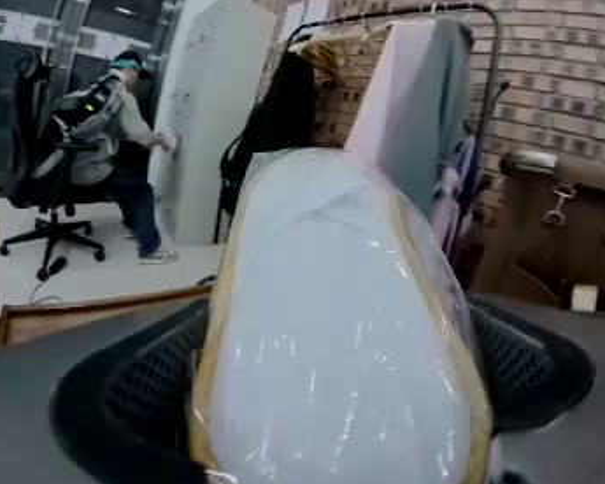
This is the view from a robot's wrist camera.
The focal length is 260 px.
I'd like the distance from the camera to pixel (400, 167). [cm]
51.9
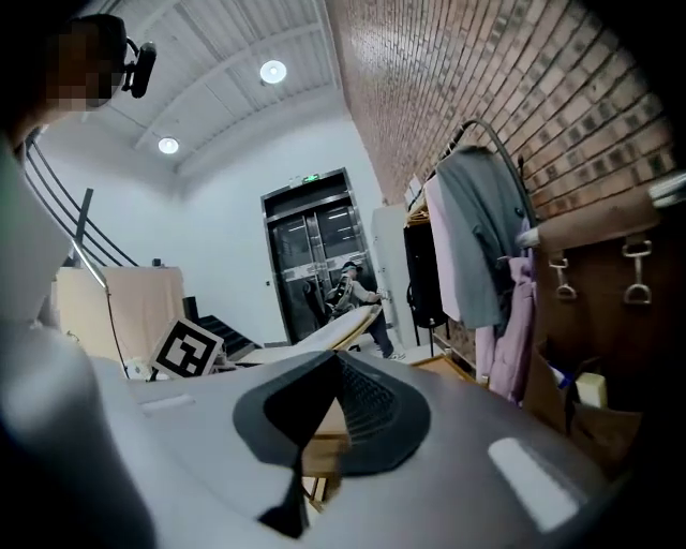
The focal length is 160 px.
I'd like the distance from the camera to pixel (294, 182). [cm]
311.2
